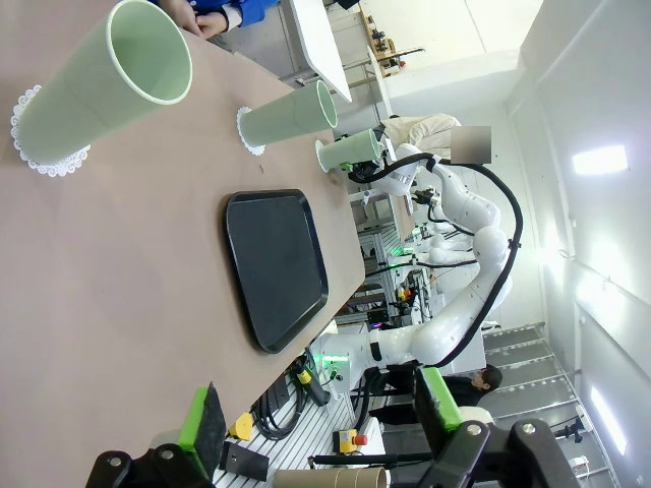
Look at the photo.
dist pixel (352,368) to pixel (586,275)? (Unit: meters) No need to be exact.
2.9
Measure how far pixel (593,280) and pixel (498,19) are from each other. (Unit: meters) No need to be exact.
3.5
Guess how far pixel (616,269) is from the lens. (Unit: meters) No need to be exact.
2.2
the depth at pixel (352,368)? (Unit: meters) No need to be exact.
1.1
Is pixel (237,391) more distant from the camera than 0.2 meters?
yes
